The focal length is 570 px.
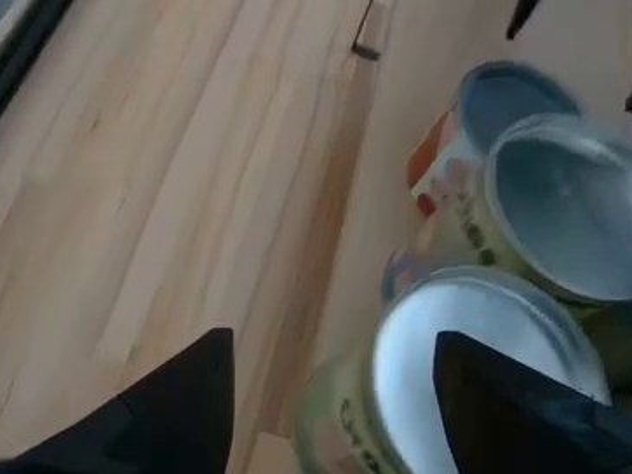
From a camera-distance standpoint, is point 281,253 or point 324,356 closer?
point 324,356

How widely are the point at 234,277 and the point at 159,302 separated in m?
0.056

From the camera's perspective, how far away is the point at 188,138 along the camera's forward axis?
44.7 centimetres

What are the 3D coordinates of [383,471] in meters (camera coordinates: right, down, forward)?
(0.018, 0.064, 0.151)

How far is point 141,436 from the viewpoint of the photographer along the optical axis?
0.062 meters

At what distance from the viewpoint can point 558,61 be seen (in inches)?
14.48

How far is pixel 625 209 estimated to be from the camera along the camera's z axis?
0.197m

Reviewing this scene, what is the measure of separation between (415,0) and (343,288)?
20.2cm

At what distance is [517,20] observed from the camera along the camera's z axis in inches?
11.61

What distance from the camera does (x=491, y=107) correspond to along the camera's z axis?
26.7cm

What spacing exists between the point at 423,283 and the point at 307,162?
31.2 centimetres

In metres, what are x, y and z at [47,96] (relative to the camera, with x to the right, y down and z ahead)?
(-0.209, -0.109, 0.434)

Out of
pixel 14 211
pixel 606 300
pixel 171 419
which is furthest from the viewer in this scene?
pixel 14 211

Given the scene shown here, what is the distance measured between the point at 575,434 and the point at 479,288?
10.1 centimetres

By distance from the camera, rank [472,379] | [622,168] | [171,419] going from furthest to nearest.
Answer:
[622,168] > [472,379] > [171,419]

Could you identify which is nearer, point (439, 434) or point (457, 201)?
point (439, 434)

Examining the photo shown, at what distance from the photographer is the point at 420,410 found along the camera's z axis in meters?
0.147

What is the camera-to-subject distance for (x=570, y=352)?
0.165 metres

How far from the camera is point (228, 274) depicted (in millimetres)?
405

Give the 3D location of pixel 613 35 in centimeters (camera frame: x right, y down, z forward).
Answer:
(20.0, -13.5, 39.1)

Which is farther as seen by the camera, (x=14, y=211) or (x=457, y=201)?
(x=14, y=211)

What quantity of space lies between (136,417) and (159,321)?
0.324 metres

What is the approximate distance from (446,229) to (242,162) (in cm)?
26.9
